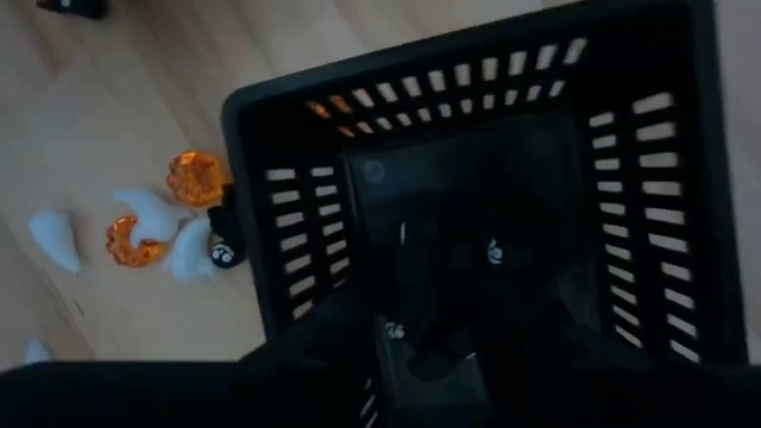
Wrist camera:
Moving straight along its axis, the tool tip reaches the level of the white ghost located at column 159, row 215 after 6.2 cm.
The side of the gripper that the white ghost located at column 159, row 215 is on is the left.
